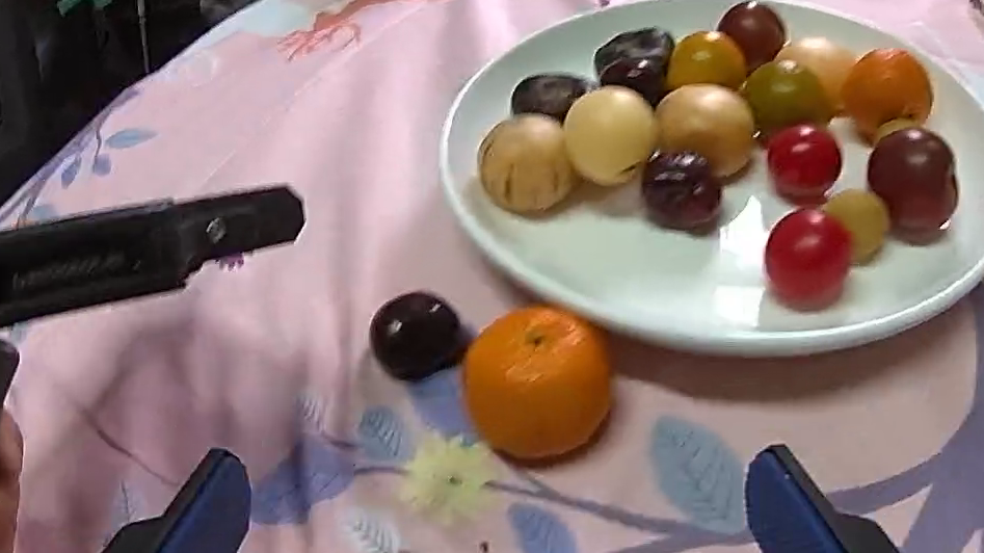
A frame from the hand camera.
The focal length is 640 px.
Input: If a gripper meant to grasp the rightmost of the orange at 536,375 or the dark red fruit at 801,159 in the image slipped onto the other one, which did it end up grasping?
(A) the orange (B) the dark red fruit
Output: (A) the orange
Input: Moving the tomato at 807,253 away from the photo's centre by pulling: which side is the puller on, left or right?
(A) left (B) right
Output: (B) right
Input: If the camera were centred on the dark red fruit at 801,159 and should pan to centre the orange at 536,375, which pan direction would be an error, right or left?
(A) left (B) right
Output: (B) right
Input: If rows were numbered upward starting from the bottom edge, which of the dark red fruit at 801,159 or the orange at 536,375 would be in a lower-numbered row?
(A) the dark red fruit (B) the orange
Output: (B) the orange
